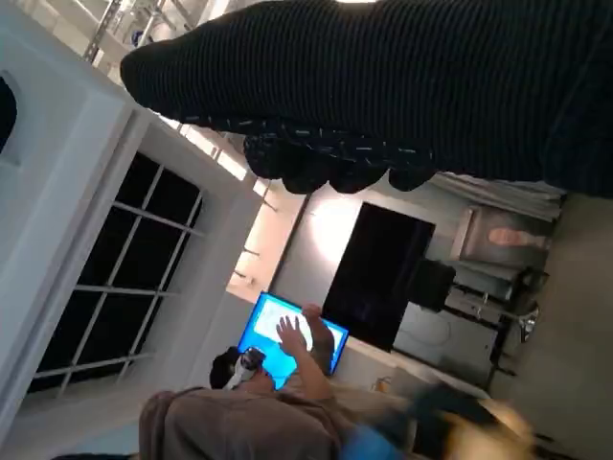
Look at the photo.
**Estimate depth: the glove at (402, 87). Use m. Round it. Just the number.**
0.07

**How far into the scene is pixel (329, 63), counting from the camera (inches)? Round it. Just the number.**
3

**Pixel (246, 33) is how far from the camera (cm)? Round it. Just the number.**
7

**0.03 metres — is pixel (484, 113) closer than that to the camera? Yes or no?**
No

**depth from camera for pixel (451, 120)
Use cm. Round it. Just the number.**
6

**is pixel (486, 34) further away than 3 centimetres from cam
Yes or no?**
Yes

